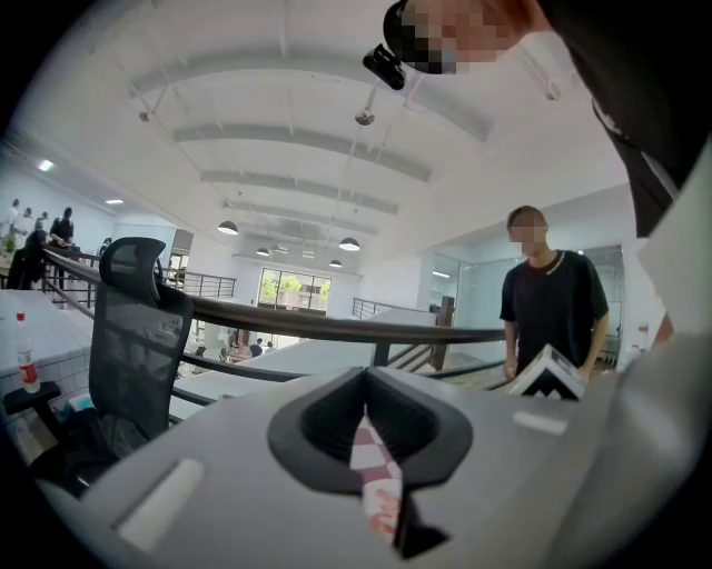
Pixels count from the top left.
Q1. Depth reading at point (219, 172) in feet? A rough figure will do. Tell me briefly.
A1. 10 feet from the camera.

Q2. Checking: how far is point (496, 311) from point (276, 155) in feet? A rough figure will do. Answer in a sentence.
A2. That's roughly 19 feet.

Q3. How far does the camera sit from point (297, 217) in feet? A rough figure will do. Tell me briefly.
A3. About 16 feet.

Q4. What distance separates point (276, 155) from the camera in feet? A rough figure will do. Answer in a sentence.
A4. The camera is 9 feet from point (276, 155).

Q5. Point (346, 292) and point (219, 172): distance in feet? A rough figure will do. Tell me briefly.
A5. Estimated: 17 feet.

